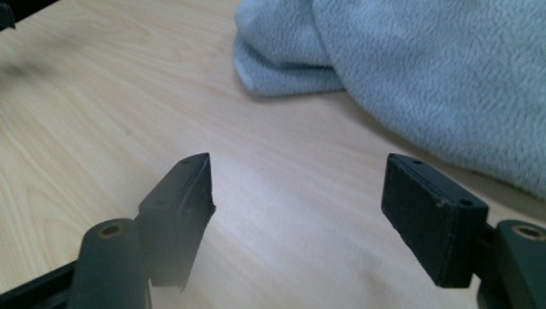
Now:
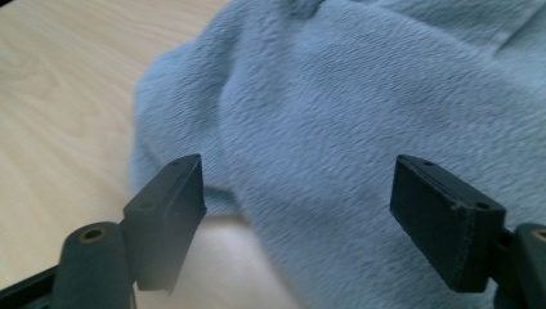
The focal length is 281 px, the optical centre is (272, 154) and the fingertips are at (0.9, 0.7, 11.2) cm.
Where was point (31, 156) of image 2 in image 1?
[142, 76]
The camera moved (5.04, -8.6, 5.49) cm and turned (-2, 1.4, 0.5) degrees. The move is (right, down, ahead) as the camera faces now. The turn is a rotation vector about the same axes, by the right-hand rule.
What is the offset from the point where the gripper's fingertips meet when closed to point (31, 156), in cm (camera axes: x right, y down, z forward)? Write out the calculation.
Match in image 1: (142, 76)
Lens distortion: small
Corrected for the turn = (142, 76) rotated by (2, -1.4, -0.5) degrees = (131, 66)
Parallax in x = 131 - 31 = 100 px
Pixels from centre = 131 - 272 = -141 px
Depth = (focal length · move right - pixels from centre · move ahead) / parallax = (281 · 5.04 - (-141) · 5.49) / 100 = (1416.24 - (-774.09)) / 100 = 2190.33 / 100 = 21.9 cm
Right of the camera ≈ -19.0 cm
Down from the camera ≈ 0.2 cm
Offset = (right, down, depth) - fingertips = (-19.0, 0.2, 21.9) - (0.9, 0.7, 11.2) = (-19.9, -0.5, 10.7) cm
Between the fingers? no
